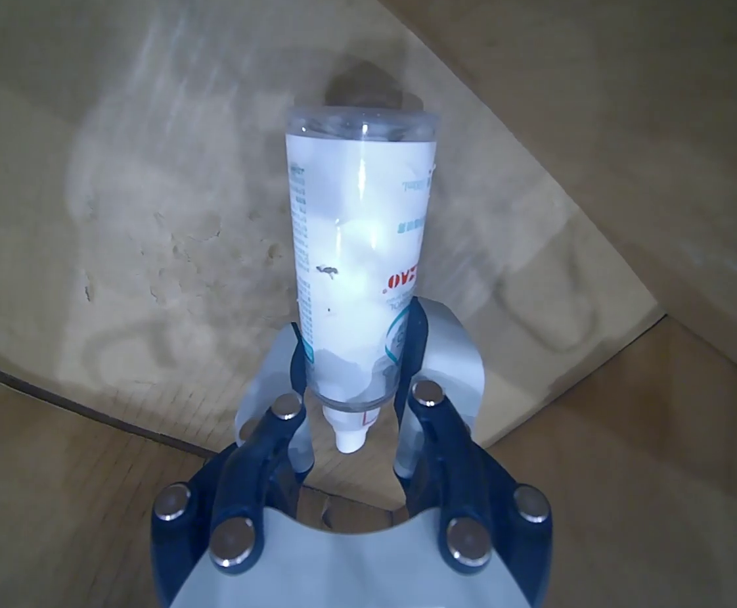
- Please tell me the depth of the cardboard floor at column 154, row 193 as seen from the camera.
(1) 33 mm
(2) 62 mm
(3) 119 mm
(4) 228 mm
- 3
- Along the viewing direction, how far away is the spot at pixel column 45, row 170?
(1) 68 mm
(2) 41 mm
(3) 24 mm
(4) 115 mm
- 4
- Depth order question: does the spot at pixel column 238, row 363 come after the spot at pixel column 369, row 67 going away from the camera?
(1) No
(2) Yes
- 2
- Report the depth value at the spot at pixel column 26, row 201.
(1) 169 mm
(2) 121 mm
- 2
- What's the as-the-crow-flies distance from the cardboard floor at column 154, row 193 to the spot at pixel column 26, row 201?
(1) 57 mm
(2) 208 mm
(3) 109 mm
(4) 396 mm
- 1
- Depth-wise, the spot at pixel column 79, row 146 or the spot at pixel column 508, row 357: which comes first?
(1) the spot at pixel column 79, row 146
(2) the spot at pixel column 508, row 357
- 1
